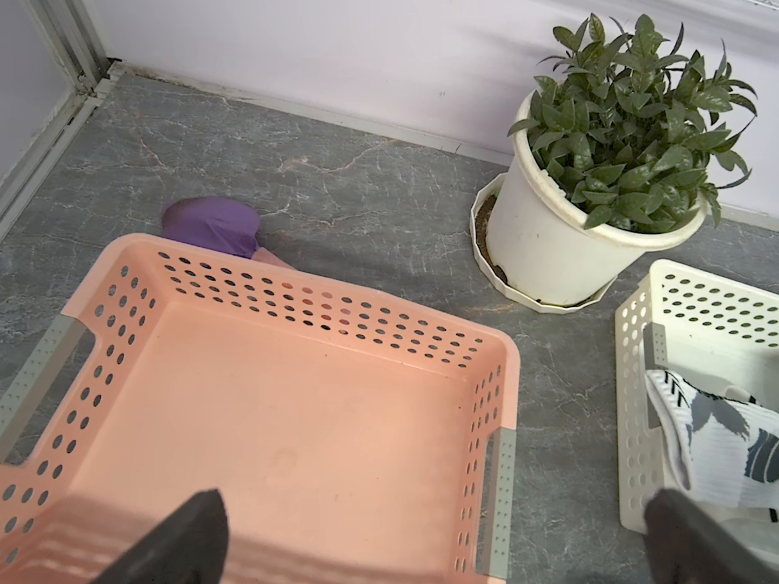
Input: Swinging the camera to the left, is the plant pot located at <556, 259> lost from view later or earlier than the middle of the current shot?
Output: Earlier.
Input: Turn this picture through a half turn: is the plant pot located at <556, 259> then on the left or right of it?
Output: Left.
